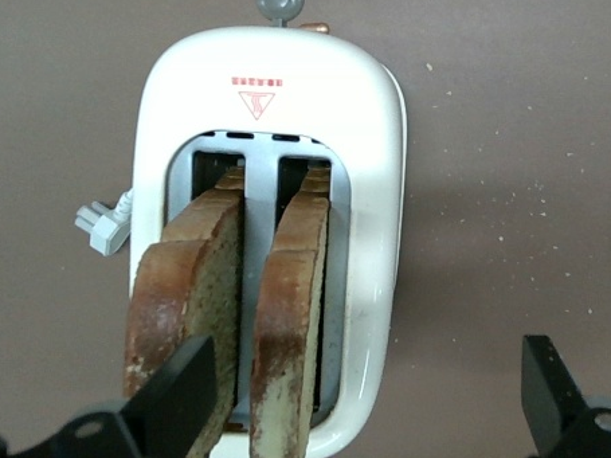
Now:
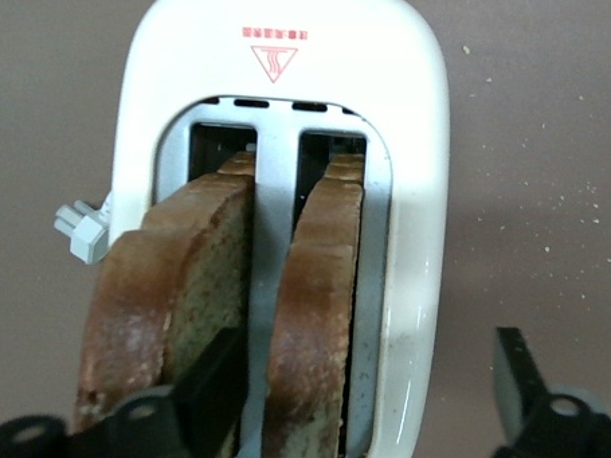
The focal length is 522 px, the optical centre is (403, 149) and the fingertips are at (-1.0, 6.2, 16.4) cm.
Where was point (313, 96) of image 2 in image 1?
[288, 129]
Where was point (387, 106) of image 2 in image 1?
[347, 136]
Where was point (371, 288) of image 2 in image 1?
[337, 277]
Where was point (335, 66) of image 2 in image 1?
[304, 106]
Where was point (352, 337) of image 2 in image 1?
[323, 315]
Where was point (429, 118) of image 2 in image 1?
[379, 145]
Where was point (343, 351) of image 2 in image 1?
[305, 327]
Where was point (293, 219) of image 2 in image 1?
[275, 224]
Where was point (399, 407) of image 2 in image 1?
[360, 369]
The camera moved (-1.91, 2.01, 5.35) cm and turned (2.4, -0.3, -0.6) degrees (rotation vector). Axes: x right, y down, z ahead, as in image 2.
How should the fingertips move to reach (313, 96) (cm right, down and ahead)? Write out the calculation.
In image 1: (288, 129)
Lens distortion: small
Corrected for the turn = (288, 129) rotated by (-2.4, 0.3, 0.6) degrees = (291, 150)
Parallax in y = 150 - 96 = 54 px
Pixels from centre = 150 - 149 = 1 px
Depth = (focal length * move down - pixels from centre * move ahead) / parallax = (522 * 2.01 - 1 * 5.35) / 54 = (1049.22 - 5.35) / 54 = 1043.87 / 54 = 19.3 cm
Right of the camera = (x - centre x) * depth / focal length = (313 - 403) * 19.3 / 522 = -3.3 cm
Down from the camera = (y - centre y) * depth / focal length = (96 - 149) * 19.3 / 522 = -2.0 cm
From the fingertips = (right, down, depth) - fingertips = (-3.3, -2.0, 19.3) - (-1.0, 6.2, 16.4) = (-2.3, -8.2, 2.9) cm
Between the fingers? no
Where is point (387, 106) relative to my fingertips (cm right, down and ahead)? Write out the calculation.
In image 1: (347, 136)
Lens distortion: small
Corrected for the turn = (347, 136) rotated by (-2.4, 0.3, 0.6) degrees = (350, 157)
Parallax in y = 157 - 106 = 51 px
Pixels from centre = 157 - 149 = 8 px
Depth = (focal length * move down - pixels from centre * move ahead) / parallax = (522 * 2.01 - 8 * 5.35) / 51 = (1049.22 - 42.8) / 51 = 1006.42 / 51 = 19.7 cm
Right of the camera = (x - centre x) * depth / focal length = (387 - 403) * 19.7 / 522 = -0.6 cm
Down from the camera = (y - centre y) * depth / focal length = (106 - 149) * 19.7 / 522 = -1.6 cm
From the fingertips = (right, down, depth) - fingertips = (-0.6, -1.6, 19.7) - (-1.0, 6.2, 16.4) = (0.4, -7.8, 3.3) cm
Between the fingers? no
